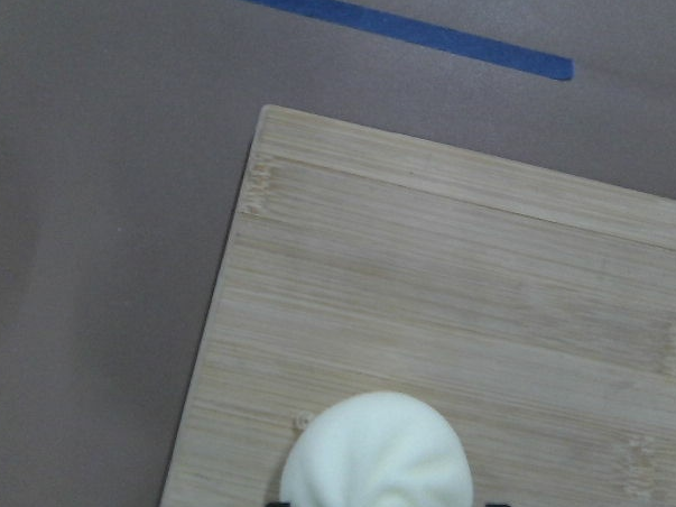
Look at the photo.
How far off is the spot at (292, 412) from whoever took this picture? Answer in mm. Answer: about 181 mm
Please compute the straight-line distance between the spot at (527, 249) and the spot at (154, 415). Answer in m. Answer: about 0.149 m
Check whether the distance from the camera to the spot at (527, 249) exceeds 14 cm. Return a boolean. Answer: true
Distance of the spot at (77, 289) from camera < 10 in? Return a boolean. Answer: true
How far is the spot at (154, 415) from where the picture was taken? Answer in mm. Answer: about 188 mm
